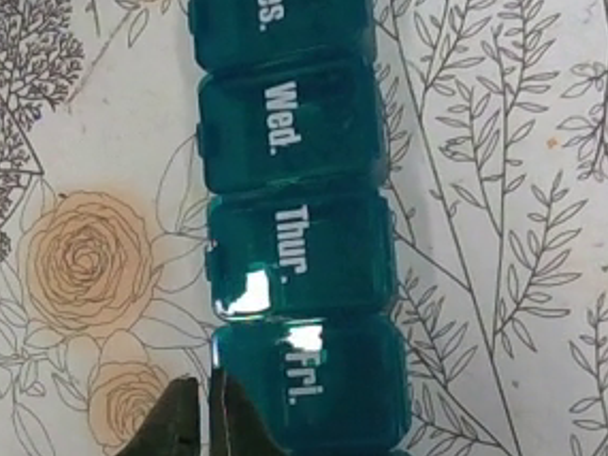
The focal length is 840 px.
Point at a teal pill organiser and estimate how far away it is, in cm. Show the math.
Location: (308, 250)
Edges: (207, 257), (392, 250)
Span in the image = sqrt((392 - 207)**2 + (257 - 250)**2) = 185 px
Real span ~ 4.0 cm
Distance = focal length * real span / span in the image = 840 * 4.0 / 185 = 18.2 cm
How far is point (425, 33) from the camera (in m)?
0.196
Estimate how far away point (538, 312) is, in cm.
18.4
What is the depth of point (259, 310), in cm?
18.0
